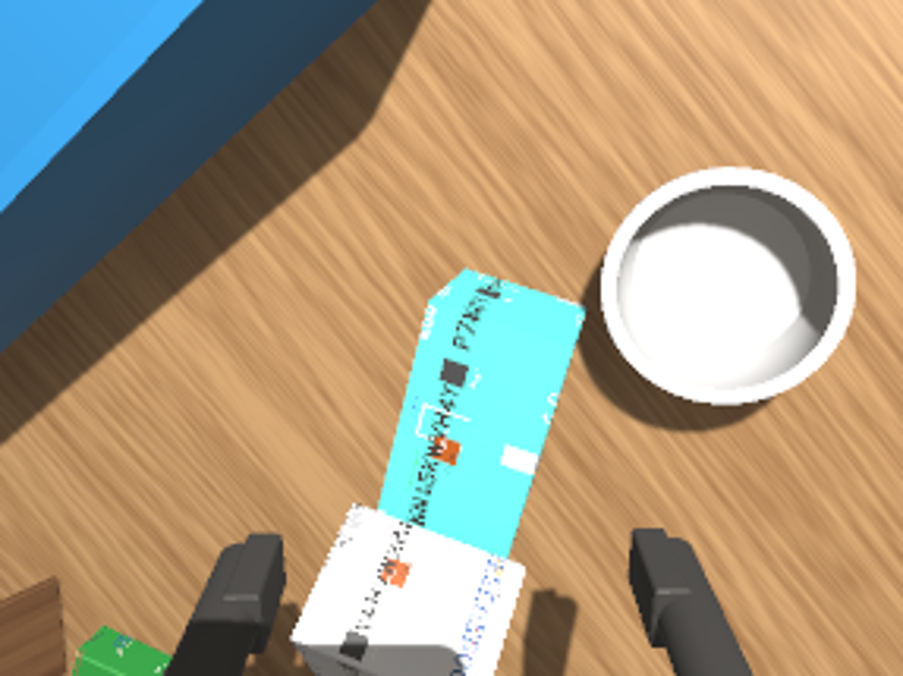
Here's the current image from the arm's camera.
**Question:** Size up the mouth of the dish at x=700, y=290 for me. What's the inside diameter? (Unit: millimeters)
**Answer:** 59 mm.

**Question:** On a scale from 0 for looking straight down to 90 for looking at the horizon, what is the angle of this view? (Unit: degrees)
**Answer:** 23 deg.

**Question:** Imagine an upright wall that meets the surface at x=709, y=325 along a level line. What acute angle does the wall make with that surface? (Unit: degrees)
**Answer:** 90 deg.

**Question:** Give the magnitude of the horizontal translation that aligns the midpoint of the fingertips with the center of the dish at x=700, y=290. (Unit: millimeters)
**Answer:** 78 mm.

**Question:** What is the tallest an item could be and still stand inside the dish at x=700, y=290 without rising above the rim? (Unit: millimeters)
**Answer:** 16 mm.

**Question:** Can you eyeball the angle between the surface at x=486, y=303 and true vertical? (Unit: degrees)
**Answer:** 1 deg.

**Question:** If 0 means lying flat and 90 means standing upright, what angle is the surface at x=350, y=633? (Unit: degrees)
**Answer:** 52 deg.

